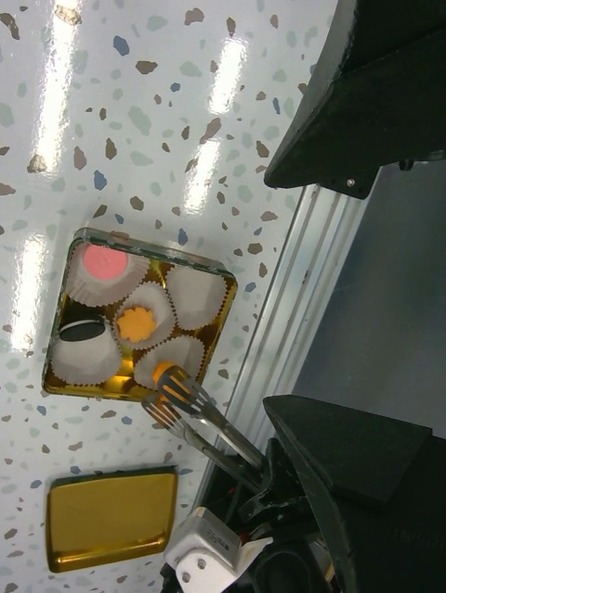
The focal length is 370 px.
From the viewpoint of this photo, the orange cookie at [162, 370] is 38.5 cm away.
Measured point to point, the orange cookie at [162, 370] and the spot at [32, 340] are 15.2 cm apart.
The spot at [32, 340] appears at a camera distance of 40.4 cm.
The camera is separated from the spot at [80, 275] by 38.1 cm.
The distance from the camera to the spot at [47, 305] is 39.4 cm.
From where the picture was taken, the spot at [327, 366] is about 53.8 cm away.
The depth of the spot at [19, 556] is 51.5 cm.
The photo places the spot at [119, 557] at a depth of 56.1 cm.
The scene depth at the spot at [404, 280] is 51.5 cm.
